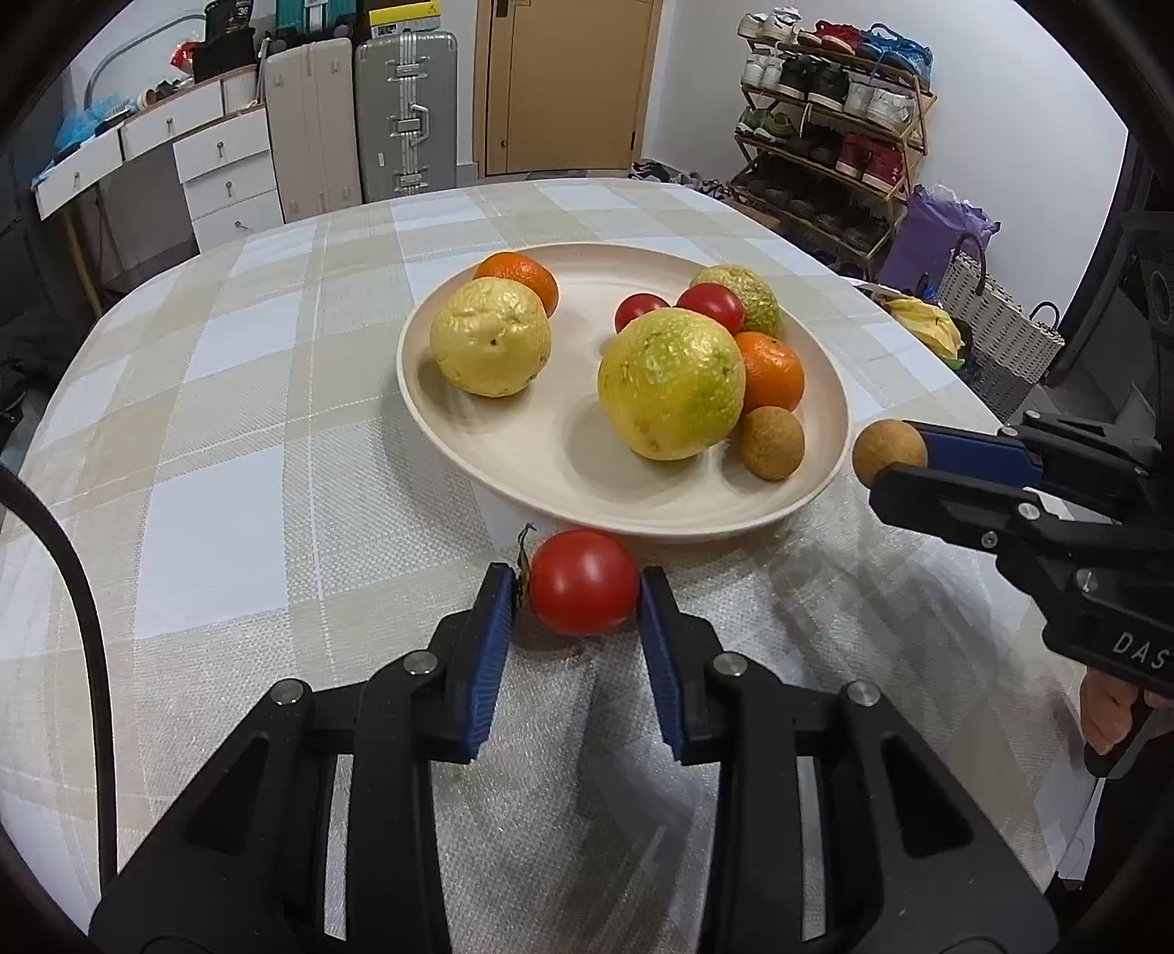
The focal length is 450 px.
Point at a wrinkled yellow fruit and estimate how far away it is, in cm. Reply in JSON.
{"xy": [491, 332], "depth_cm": 14.9}
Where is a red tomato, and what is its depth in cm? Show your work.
Pixel: (585, 581)
Endpoints: (529, 582), (638, 582)
Apparent span = 638 - 529 = 109 px
Actual span ~ 2.8 cm
Distance = focal length * actual span / apparent span = 450 * 2.8 / 109 = 11.6 cm
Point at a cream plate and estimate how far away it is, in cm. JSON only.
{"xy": [544, 445], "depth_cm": 16.9}
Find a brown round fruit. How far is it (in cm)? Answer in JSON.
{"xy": [886, 442], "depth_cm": 11.0}
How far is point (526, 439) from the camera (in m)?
0.171
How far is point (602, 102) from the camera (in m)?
1.793
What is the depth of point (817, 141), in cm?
107.9
